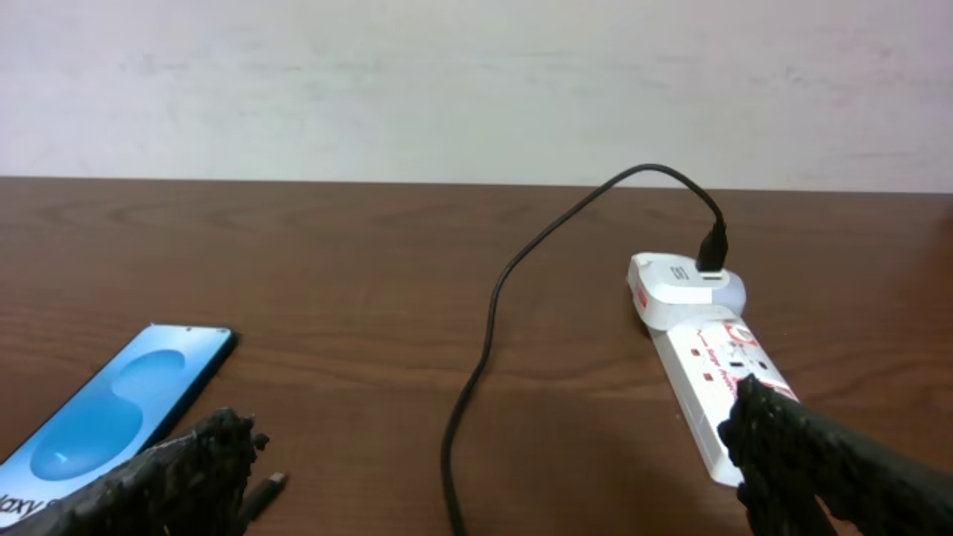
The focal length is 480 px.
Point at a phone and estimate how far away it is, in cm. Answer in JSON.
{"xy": [121, 414], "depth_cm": 29.4}
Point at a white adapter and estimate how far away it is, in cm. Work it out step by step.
Pixel: (690, 300)
Edge pixels: (668, 377), (754, 339)
Apparent span = √((754 − 668)² + (377 − 339)²) = 94 px
Real span ≈ 6.5 cm
Distance from the camera = focal length × real span ÷ apparent span = 480 × 6.5 ÷ 94 = 33.2 cm
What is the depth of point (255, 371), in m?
0.34
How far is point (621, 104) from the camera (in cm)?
55.6
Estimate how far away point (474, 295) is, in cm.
41.5
